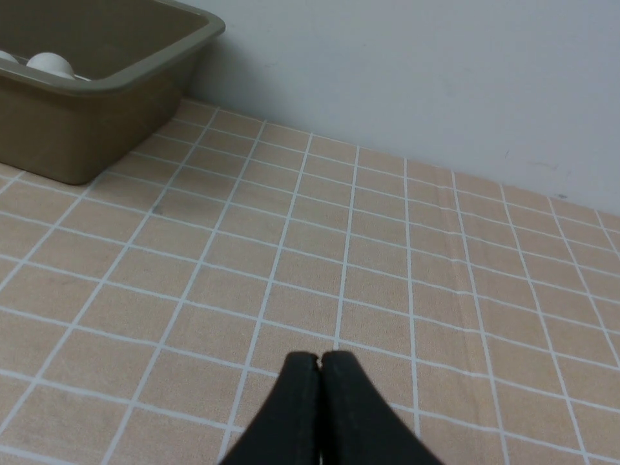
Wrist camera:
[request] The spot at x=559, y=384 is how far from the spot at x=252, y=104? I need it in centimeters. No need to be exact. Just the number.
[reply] 38
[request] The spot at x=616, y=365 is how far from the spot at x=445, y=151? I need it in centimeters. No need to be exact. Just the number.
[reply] 26
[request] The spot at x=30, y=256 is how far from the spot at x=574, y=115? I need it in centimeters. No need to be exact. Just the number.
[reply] 47
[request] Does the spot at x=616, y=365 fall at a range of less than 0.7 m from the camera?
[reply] Yes
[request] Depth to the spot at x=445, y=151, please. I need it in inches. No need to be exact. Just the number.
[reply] 23
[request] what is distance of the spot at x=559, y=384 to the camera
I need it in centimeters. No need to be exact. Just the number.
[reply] 36
